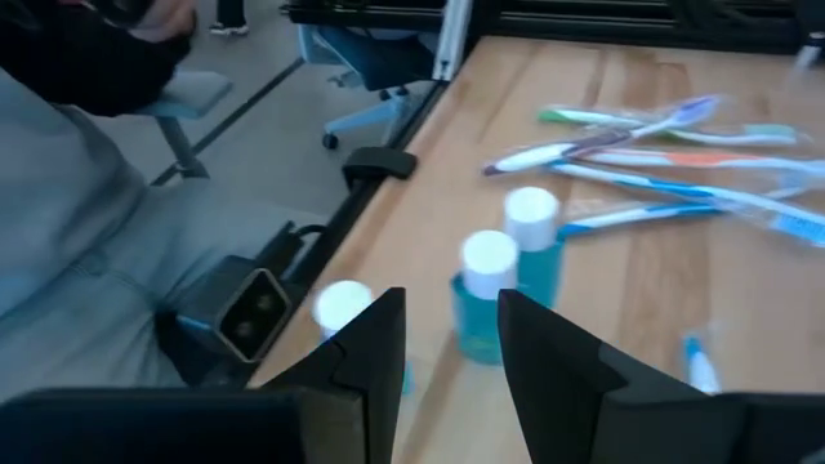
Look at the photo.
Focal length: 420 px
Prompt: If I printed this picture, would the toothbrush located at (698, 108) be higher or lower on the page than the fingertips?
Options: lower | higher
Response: higher

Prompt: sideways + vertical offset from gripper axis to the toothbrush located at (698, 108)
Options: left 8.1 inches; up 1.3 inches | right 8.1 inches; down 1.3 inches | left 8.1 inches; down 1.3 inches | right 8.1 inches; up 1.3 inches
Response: right 8.1 inches; up 1.3 inches

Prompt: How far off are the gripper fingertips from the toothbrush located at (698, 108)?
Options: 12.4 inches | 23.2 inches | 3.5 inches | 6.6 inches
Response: 12.4 inches

